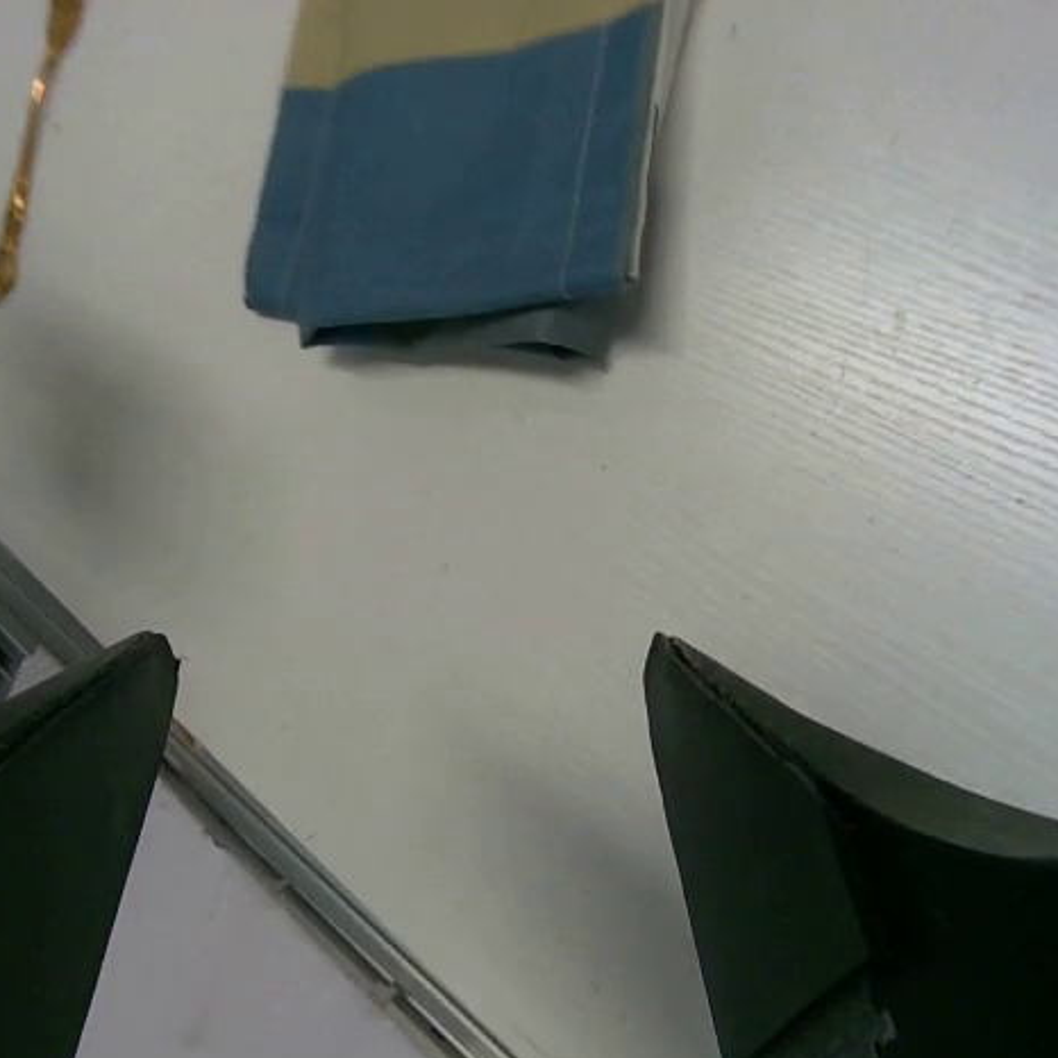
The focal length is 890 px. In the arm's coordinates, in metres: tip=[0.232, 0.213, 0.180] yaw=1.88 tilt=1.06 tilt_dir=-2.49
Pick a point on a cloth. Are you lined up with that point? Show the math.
Cloth: pixel (452, 194)
Going straight down, the gripper lands at: (684, 646)
Offset right in the picture ≈ -0.066 m
Offset up in the picture ≈ 0.153 m
Picture right, in the arm's axes = (cos(yaw), sin(yaw)) = (cos(1.88), sin(1.88)) = (-0.304, 0.953)
Picture up, in the arm's axes = (-sin(yaw), cos(yaw)) = (-0.953, -0.304)
Move = offset right * picture right + offset up * picture up = -0.066 * (-0.304, 0.953) + 0.153 * (-0.953, -0.304) = (-0.126, -0.109) m
New position = tip + move = (0.232, 0.213) + (-0.126, -0.109) = (0.106, 0.104) m
Distance to move = sqrt((-0.126)^2 + (-0.109)^2) = 0.167 m
Lined up (within 0.02 m)? 0.167 >= 0.02, so no
